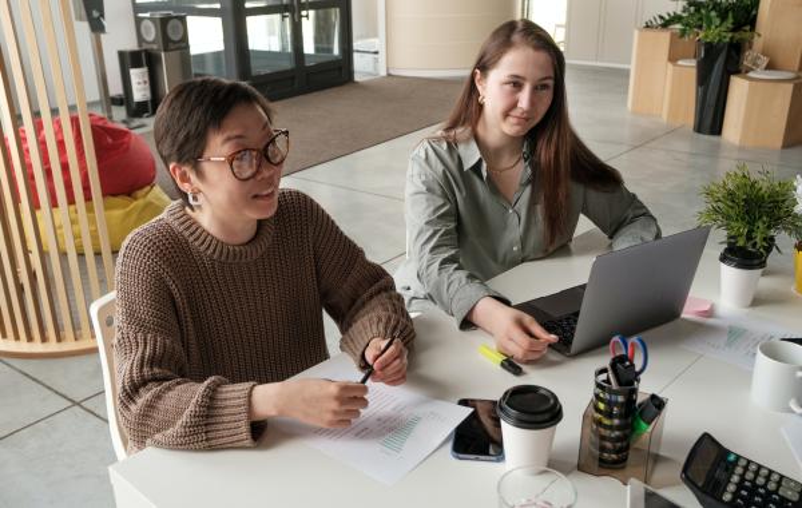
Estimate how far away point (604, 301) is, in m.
1.43
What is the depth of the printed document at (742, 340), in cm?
150.4
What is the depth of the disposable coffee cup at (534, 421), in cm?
105.6
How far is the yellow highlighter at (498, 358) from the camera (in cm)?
140.2
